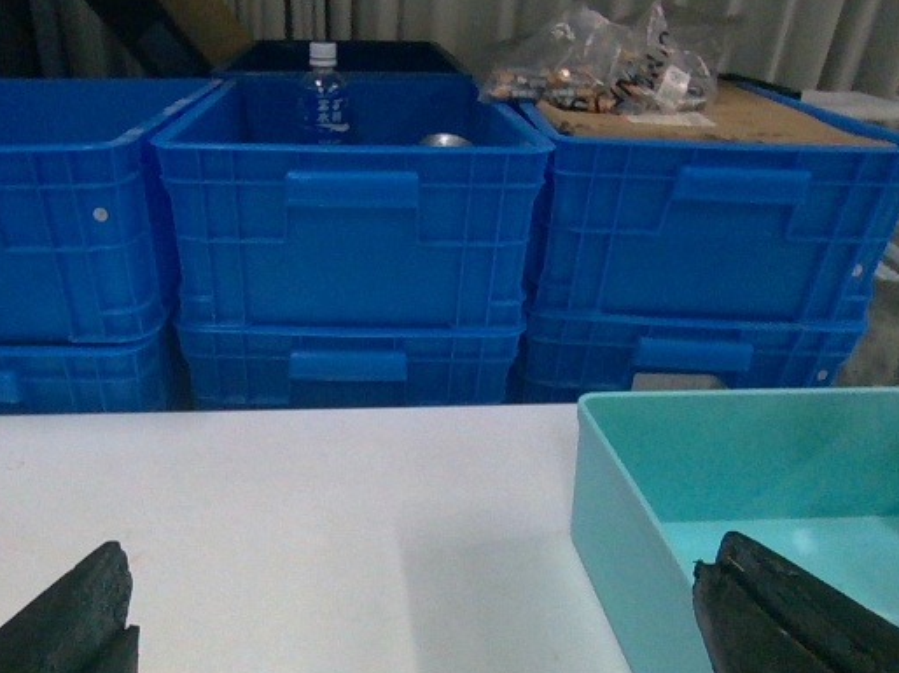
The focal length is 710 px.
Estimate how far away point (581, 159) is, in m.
0.59
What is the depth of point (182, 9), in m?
1.32
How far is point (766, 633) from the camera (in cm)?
8.9
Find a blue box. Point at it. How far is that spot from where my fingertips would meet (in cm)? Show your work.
Where the fingertips would meet: pixel (424, 553), depth ~ 10.0 cm
Blue box: pixel (382, 229), depth ~ 57.7 cm
Forward = object depth - fingertip depth = 57.7 - 10.0 = 47.7 cm
Right of the fingertips ~ 0.7 cm
Down from the fingertips ~ -15.6 cm
Distance = sqrt(forward**2 + right**2 + down**2) = sqrt(47.7**2 + 0.7**2 + (-15.6)**2) = 50.2 cm
